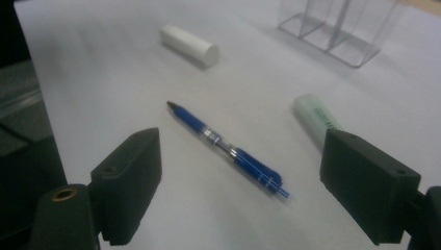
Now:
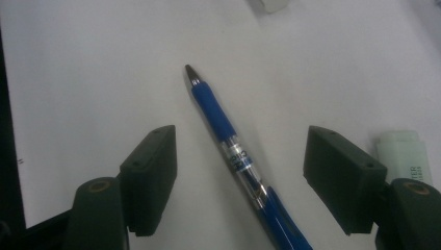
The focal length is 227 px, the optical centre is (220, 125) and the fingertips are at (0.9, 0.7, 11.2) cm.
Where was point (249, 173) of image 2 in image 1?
[219, 144]
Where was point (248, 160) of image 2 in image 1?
[216, 136]
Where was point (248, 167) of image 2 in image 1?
[216, 140]
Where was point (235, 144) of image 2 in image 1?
[206, 130]
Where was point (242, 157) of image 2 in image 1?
[212, 135]
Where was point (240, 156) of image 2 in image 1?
[211, 135]
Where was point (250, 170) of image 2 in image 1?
[219, 141]
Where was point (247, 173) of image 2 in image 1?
[218, 144]
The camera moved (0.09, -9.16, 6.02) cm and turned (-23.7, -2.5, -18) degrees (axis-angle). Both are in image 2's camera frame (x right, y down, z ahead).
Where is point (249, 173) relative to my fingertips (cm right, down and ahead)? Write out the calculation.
Same point in image 1: (219, 144)
Lens distortion: small
Corrected for the turn = (219, 144) rotated by (23.7, 2.5, 18) degrees = (238, 49)
Shift in y = 49 − 173 = -124 px
Pixels from centre = 49 − 125 = -76 px
Depth = (focal length × move down − pixels from centre × move ahead) ÷ shift = (227 × (-9.16) − (-76) × 6.02) ÷ (-124) = (-2079.32 − (-457.52)) ÷ (-124) = -1621.8 ÷ (-124) = 13.1 cm
Right of the camera = (x − centre x) × depth ÷ focal length = (249 − 220) × 13.1 ÷ 227 = 1.7 cm
Down from the camera = (y − centre y) × depth ÷ focal length = (173 − 125) × 13.1 ÷ 227 = 2.8 cm
From the fingertips = (right, down, depth) − fingertips = (1.7, 2.8, 13.1) − (0.9, 0.7, 11.2) = (0.8, 2.1, 1.9) cm
Between the fingers? no
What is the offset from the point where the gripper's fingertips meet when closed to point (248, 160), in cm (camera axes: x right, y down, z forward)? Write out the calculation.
Same point in image 1: (216, 136)
Lens distortion: small
Corrected for the turn = (216, 136) rotated by (23.7, 2.5, 18) degrees = (238, 40)
Shift in y = 40 − 160 = -120 px
Pixels from centre = 40 − 125 = -85 px
Depth = (focal length × move down − pixels from centre × move ahead) ÷ shift = (227 × (-9.16) − (-85) × 6.02) ÷ (-120) = (-2079.32 − (-511.7)) ÷ (-120) = -1567.62 ÷ (-120) = 13.1 cm
Right of the camera = (x − centre x) × depth ÷ focal length = (248 − 220) × 13.1 ÷ 227 = 1.6 cm
Down from the camera = (y − centre y) × depth ÷ focal length = (160 − 125) × 13.1 ÷ 227 = 2.0 cm
From the fingertips = (right, down, depth) − fingertips = (1.6, 2.0, 13.1) − (0.9, 0.7, 11.2) = (0.7, 1.3, 1.9) cm
Between the fingers? no
